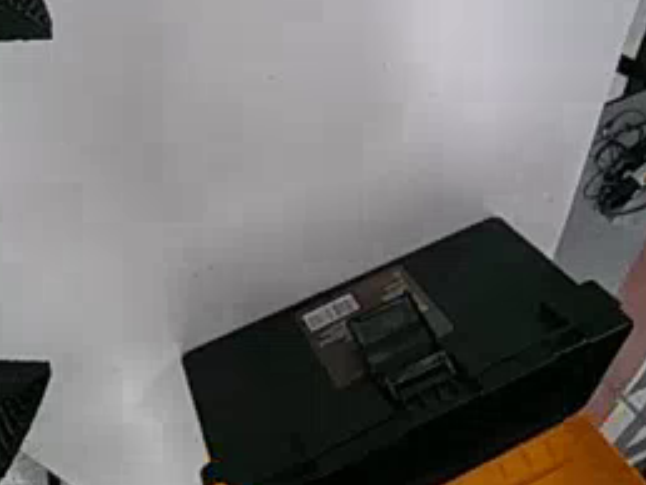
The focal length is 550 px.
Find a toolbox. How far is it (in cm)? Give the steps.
Pixel: (286, 396)
Opposite edges: (213, 463), (601, 290)
Span in pixels = sqrt((601 - 213)^2 + (463 - 290)^2) = 425 px
Actual span: about 33.2 cm
Distance = focal length * actual span / span in pixels = 550 * 33.2 / 425 = 43.0 cm
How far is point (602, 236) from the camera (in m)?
2.424
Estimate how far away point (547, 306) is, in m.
0.431
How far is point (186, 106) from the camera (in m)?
0.322
